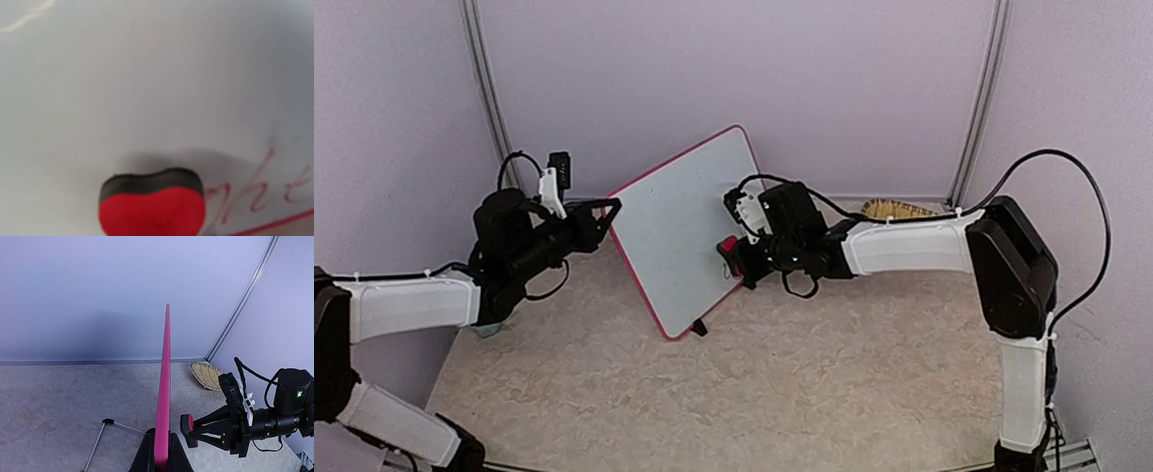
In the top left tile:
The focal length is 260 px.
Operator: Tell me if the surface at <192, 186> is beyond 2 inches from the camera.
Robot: Yes
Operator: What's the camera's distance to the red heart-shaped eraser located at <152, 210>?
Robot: 3.2 inches
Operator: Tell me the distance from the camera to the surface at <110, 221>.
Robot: 3.2 inches
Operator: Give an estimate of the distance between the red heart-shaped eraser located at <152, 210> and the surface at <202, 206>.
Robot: 0.7 inches
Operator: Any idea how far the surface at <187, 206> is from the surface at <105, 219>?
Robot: 1.1 inches
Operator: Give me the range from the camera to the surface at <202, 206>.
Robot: 3.2 inches
